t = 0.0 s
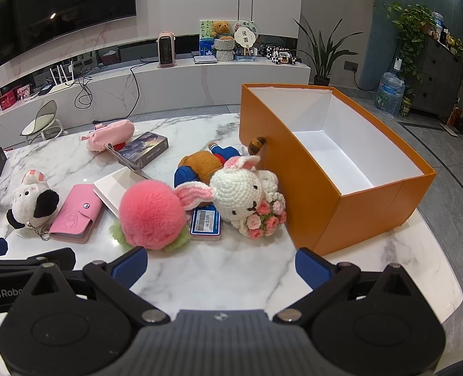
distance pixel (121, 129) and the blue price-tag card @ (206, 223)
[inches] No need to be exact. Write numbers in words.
Ten inches

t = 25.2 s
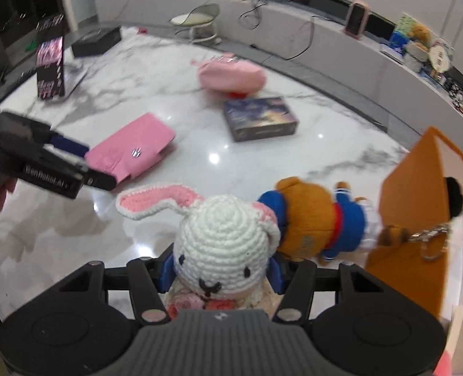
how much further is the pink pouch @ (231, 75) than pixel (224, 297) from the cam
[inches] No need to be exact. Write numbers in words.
Seven inches

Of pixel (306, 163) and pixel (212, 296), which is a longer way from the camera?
Pixel (306, 163)

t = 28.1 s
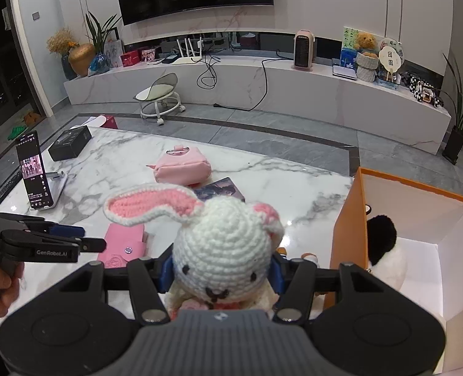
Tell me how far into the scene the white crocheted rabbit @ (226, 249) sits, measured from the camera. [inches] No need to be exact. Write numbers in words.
Four inches

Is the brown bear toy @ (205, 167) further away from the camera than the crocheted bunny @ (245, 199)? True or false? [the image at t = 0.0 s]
True

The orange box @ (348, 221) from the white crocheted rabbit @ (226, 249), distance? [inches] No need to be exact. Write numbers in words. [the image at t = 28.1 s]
Eight inches

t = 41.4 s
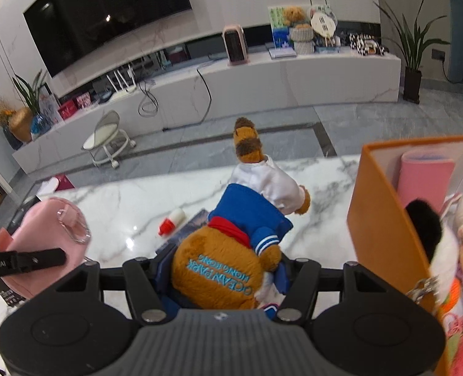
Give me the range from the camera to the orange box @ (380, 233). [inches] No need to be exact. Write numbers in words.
Seven inches

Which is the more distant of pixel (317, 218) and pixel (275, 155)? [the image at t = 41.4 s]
Pixel (275, 155)

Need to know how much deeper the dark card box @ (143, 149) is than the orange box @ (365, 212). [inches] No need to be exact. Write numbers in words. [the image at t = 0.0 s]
Seven inches

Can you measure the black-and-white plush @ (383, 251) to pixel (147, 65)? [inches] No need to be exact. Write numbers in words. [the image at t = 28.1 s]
Seventy-five inches

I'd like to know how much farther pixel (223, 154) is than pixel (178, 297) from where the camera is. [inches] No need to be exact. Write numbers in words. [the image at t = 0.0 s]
Four inches

